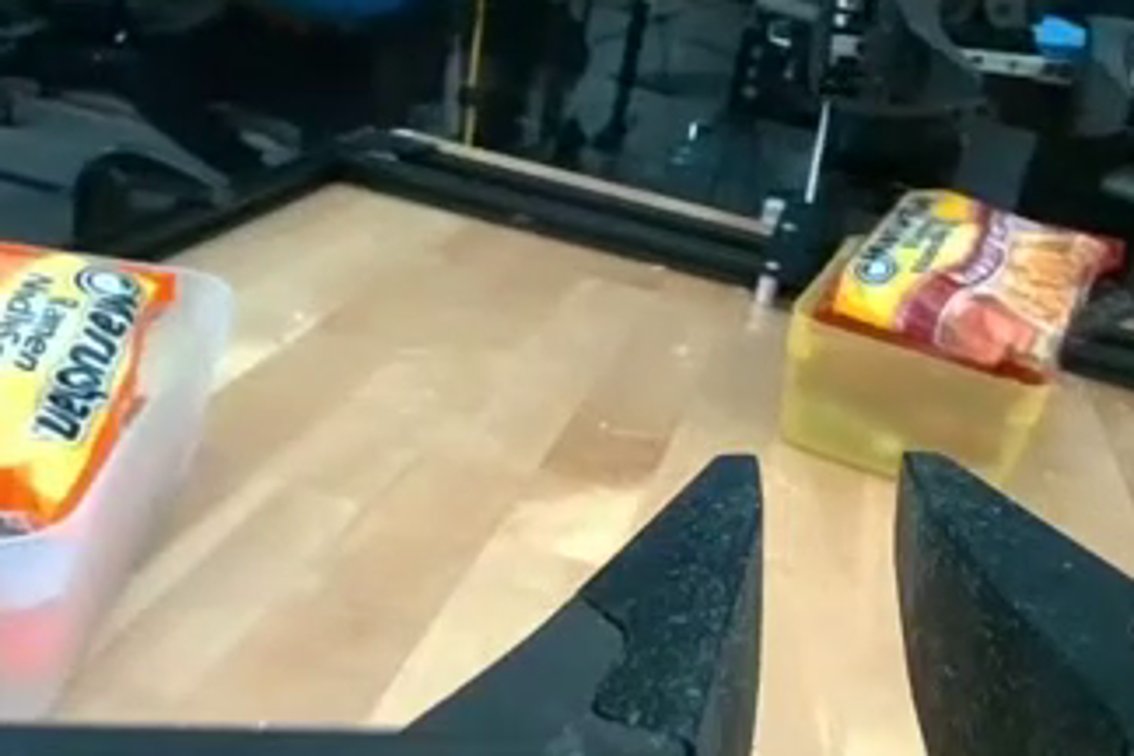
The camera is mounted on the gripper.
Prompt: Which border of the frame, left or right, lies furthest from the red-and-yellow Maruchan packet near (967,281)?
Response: left

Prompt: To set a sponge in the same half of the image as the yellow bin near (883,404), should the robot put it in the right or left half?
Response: right

